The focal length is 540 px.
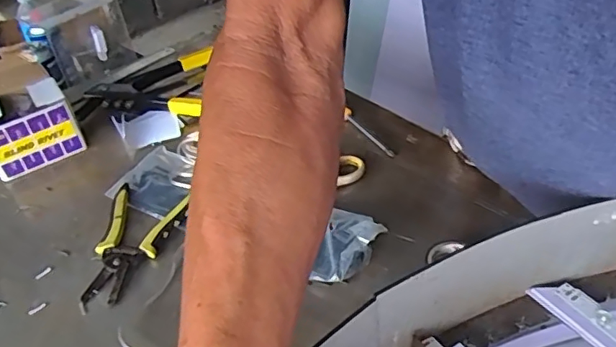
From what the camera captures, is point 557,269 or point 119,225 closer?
point 557,269

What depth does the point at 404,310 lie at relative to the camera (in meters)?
0.339

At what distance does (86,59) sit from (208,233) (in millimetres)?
1066

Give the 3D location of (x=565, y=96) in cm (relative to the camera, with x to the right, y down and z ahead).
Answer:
(13.2, -3.9, 27.8)

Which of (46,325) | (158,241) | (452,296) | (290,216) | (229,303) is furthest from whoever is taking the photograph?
(158,241)

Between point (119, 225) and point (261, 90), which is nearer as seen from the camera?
point (261, 90)

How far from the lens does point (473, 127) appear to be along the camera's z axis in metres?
0.389

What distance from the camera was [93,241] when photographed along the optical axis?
61.2cm

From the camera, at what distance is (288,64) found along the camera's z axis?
0.297m

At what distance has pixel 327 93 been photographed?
0.298 m

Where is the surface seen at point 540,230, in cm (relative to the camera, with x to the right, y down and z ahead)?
(15.4, 3.7, 35.8)

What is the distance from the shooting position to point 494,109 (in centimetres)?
34.0

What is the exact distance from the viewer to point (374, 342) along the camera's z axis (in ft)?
1.119

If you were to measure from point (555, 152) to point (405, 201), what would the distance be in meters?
0.279

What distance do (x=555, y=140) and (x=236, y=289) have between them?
20.3 centimetres

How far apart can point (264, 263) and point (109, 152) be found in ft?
1.864

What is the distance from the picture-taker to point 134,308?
1.730ft

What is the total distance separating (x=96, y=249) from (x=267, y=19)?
0.401m

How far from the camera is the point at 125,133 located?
0.743 metres

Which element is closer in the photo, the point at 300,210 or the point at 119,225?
the point at 300,210

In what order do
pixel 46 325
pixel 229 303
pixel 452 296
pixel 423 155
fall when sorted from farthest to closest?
pixel 423 155, pixel 46 325, pixel 452 296, pixel 229 303

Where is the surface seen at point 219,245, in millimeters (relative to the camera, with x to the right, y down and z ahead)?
(-41, 34, 251)
